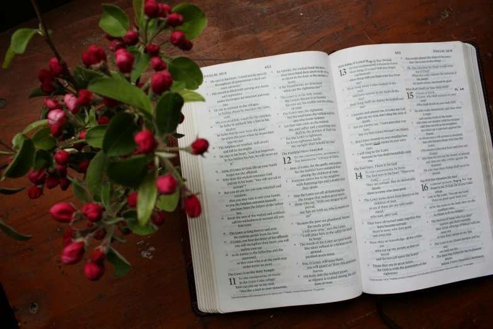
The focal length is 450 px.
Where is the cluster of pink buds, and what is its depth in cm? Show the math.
Location: (82, 236)
Opposite edges: (70, 203), (96, 279)
Span in the image = √((96 - 70)² + (279 - 203)²) = 80 px
Actual span ≈ 5.0 cm
Depth = focal length · actual span / span in the image = 450 · 5.0 / 80 = 28.1 cm
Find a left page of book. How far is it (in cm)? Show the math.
Location: (271, 186)
Opposite edges: (263, 59), (276, 305)
Span in the image = √((276 - 263)² + (305 - 59)²) = 246 px
Actual span ≈ 25.2 cm
Depth = focal length · actual span / span in the image = 450 · 25.2 / 246 = 46.1 cm
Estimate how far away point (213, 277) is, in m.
0.46
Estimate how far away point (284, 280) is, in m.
0.46
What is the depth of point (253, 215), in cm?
45.6
